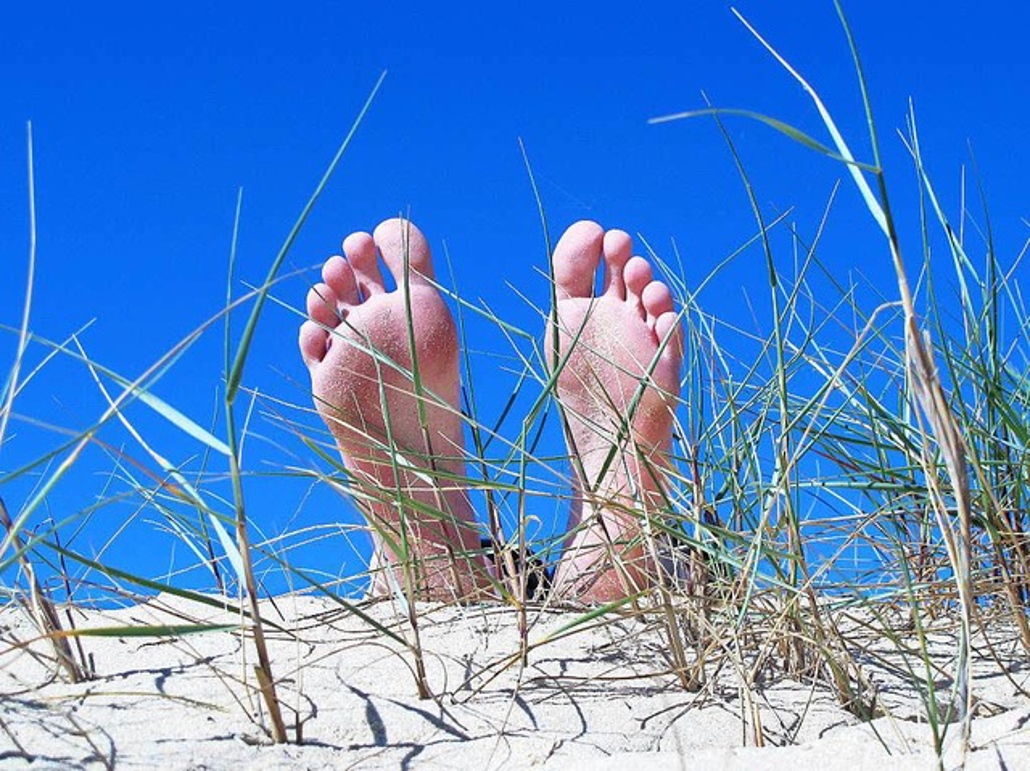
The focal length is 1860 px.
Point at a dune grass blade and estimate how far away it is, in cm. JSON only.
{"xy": [284, 251], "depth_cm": 99.3}
